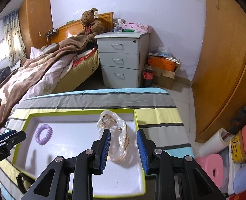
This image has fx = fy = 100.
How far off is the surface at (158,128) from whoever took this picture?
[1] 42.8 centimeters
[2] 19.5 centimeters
2
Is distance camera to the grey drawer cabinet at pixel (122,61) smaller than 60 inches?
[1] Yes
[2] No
1
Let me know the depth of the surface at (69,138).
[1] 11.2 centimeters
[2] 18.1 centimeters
2
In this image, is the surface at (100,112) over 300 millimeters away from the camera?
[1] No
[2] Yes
1
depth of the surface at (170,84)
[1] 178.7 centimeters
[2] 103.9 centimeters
2
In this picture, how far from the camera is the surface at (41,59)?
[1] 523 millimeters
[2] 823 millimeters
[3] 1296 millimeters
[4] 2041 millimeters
2
